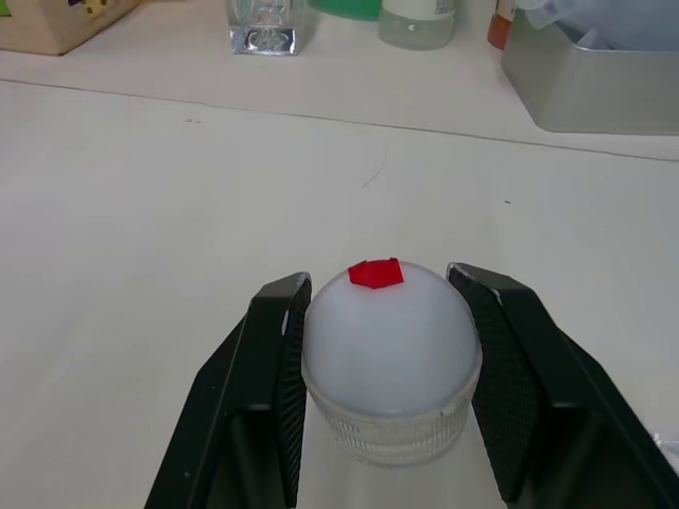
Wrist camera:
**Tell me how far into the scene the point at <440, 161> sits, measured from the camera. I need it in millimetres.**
Approximately 234 mm

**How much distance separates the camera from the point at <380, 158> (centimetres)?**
Approximately 23.4 cm

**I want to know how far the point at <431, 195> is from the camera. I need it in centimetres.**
Approximately 21.3 cm

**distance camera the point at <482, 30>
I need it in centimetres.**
Approximately 36.8 cm

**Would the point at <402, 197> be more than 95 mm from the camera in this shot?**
Yes

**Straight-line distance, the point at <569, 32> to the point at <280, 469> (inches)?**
Approximately 11.3 in

